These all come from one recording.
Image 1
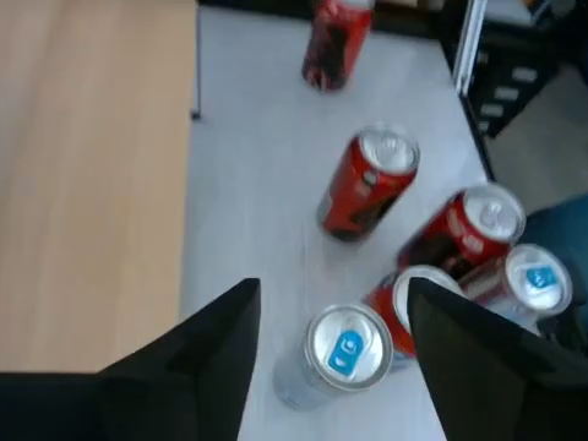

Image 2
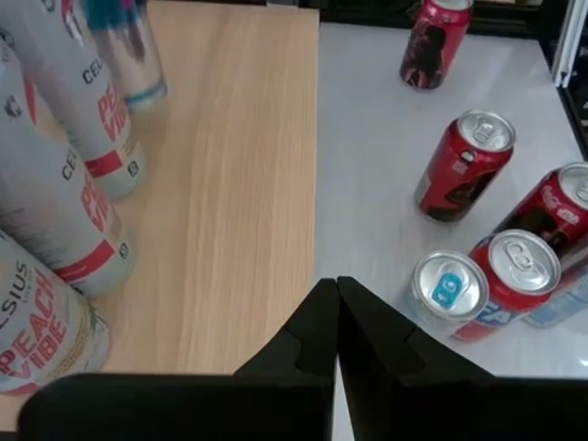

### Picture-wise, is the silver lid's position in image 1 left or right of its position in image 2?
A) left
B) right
A) left

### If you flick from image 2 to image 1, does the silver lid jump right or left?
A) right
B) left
B) left

